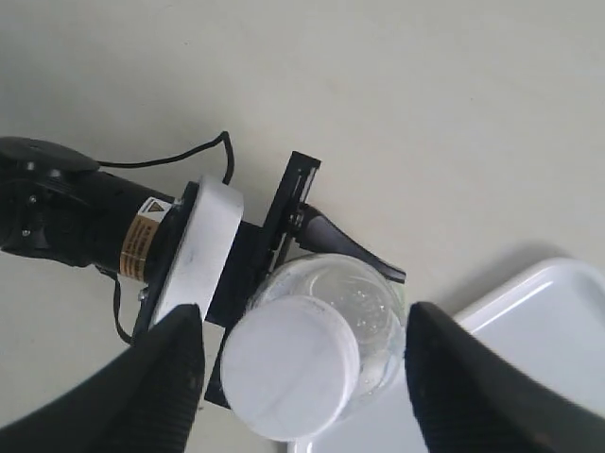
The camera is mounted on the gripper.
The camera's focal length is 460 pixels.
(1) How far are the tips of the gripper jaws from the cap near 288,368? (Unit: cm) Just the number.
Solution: 1.7
